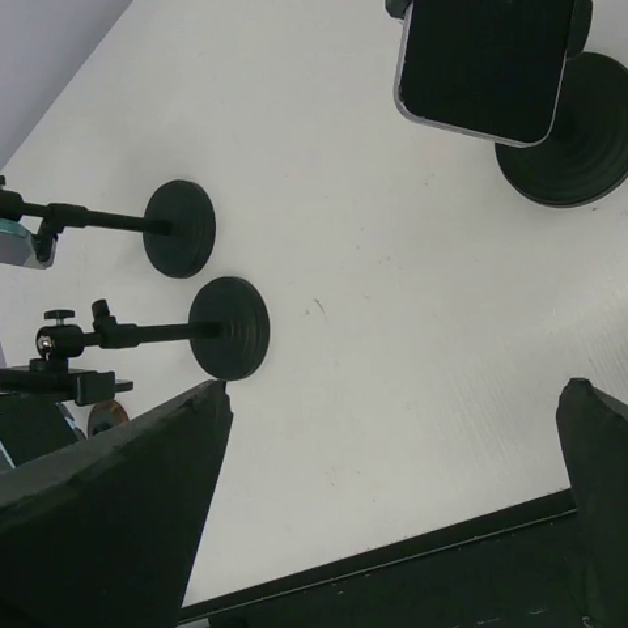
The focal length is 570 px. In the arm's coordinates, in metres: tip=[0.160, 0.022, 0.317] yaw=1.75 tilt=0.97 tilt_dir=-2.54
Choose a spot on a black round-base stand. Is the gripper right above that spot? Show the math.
Black round-base stand: at (567, 170)
Spot straight below the gripper: (614, 332)
Error right in the picture ≈ -0.031 m
Error up in the picture ≈ 0.119 m
Picture right, in the arm's axes = (cos(yaw), sin(yaw)) = (cos(1.75), sin(1.75)) = (-0.178, 0.984)
Picture up, in the arm's axes = (-sin(yaw), cos(yaw)) = (-0.984, -0.178)
Move = error right × picture right + error up × picture up = -0.031 × (-0.178, 0.984) + 0.119 × (-0.984, -0.178) = (-0.112, -0.052) m
New position = tip + move = (0.160, 0.022) + (-0.112, -0.052) = (0.048, -0.030) m
Length of the move = √((-0.112)² + (-0.052)²) = 0.123 m
Lined up (within 0.02 m)? 0.123 ≥ 0.02, so no
